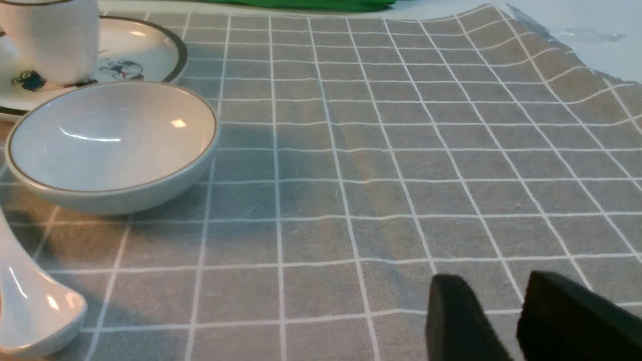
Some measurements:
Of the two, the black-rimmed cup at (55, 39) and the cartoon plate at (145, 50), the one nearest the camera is the black-rimmed cup.
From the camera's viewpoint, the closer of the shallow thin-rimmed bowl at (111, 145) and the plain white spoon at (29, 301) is the plain white spoon.
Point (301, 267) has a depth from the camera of 11 in.
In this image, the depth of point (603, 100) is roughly 18 in.
